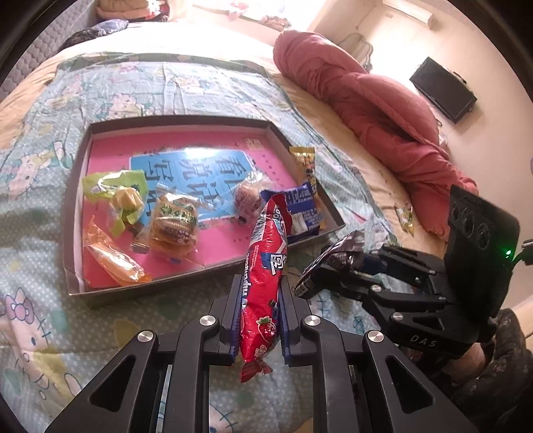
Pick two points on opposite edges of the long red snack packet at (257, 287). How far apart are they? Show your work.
Real span ≈ 1.8 cm
Endpoints: (242, 285), (277, 290)
Apparent span = √((277 - 242)² + (290 - 285)²) = 35 px
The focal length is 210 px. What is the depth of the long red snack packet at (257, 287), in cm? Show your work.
Depth = focal length · real span / apparent span = 210 · 1.8 / 35 = 10.8 cm
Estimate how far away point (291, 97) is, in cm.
54.6
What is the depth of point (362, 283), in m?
0.128
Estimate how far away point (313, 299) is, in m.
0.214
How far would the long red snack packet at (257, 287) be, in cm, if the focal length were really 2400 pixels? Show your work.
Depth = focal length · real span / apparent span = 2400 · 1.8 / 35 = 123.4 cm
